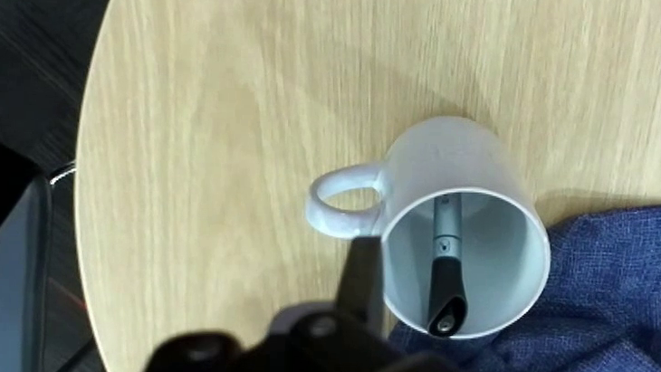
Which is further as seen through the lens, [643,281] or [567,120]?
[643,281]

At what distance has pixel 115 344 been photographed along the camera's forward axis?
50.5 centimetres

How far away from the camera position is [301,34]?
40.4 centimetres

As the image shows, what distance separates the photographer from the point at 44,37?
3.894ft

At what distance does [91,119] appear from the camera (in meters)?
0.437

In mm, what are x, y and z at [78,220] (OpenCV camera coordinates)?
(-162, 23, 467)

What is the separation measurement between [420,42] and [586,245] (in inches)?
7.46

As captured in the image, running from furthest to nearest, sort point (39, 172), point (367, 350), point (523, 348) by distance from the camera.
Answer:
1. point (39, 172)
2. point (523, 348)
3. point (367, 350)

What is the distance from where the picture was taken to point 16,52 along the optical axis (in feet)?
3.944

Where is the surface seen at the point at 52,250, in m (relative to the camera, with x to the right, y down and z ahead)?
(-0.502, 0.118, 1.319)

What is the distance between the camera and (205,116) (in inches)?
16.93

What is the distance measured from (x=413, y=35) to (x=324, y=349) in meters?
0.317

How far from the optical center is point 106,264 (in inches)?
18.83

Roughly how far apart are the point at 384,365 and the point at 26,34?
48.36 inches

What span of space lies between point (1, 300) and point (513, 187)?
667 millimetres

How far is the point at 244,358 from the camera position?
0.115m

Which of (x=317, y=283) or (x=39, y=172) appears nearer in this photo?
(x=317, y=283)

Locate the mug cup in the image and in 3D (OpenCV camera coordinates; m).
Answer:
(446, 152), at (0.063, -0.018, 0.351)
